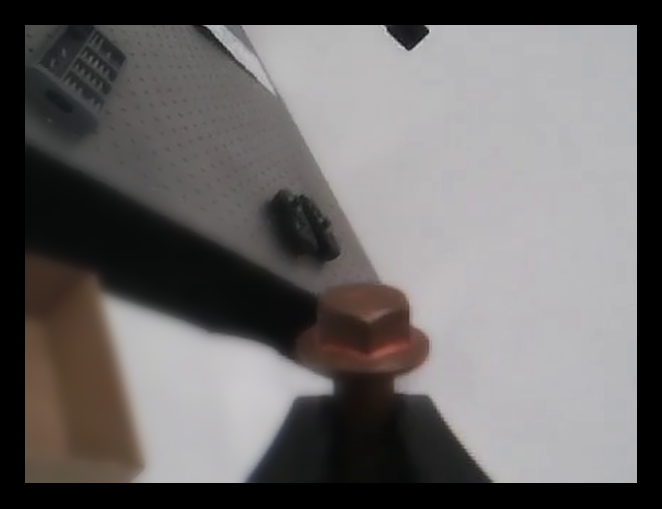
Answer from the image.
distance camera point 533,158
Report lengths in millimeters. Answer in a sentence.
The picture puts point 533,158 at a depth of 929mm.
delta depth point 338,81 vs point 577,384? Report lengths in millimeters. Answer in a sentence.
Subtracting the depth of point 577,384 from that of point 338,81 gives 417mm.
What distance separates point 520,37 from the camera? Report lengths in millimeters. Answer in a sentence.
Measured from the camera, point 520,37 is 1004mm away.
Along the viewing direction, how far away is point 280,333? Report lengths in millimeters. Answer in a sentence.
Looking through the camera, point 280,333 is about 800mm away.
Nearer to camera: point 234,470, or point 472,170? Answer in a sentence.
Between point 234,470 and point 472,170, the lens is nearest to point 234,470.
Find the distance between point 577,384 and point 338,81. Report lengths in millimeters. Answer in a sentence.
Going straight from point 577,384 to point 338,81 covers 668mm.
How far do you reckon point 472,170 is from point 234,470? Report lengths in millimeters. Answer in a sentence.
Measured in 3D, the distance from point 472,170 to point 234,470 is 589mm.
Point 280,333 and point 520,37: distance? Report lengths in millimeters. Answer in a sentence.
Point 280,333 and point 520,37 are 554mm apart.
